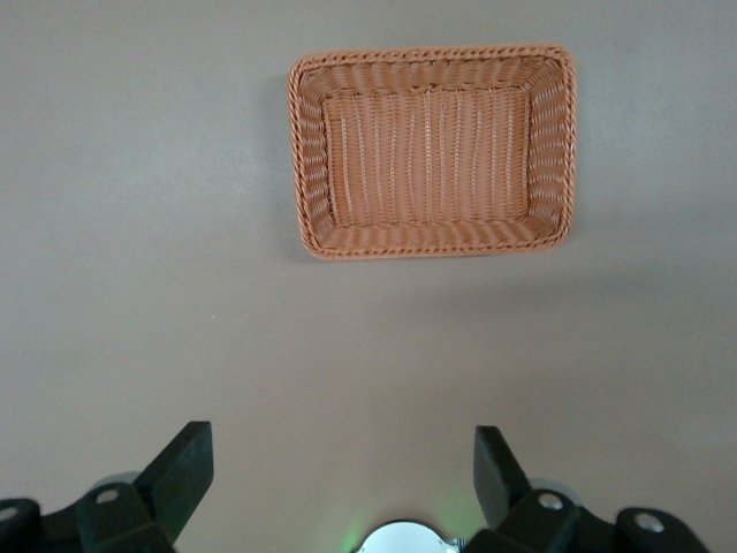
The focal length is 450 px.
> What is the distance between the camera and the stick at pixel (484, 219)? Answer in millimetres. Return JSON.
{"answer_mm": null}
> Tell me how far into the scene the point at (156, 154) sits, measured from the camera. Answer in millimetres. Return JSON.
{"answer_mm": 602}
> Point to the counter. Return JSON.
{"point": [150, 288]}
